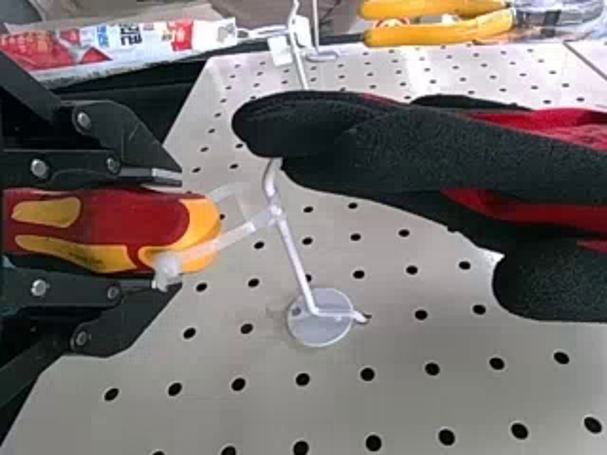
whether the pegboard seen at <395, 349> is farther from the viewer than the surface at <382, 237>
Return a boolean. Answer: False
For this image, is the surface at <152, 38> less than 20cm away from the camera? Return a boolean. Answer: False
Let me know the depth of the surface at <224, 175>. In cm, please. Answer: 31.3
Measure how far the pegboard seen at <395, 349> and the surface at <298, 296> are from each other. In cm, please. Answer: 5.8
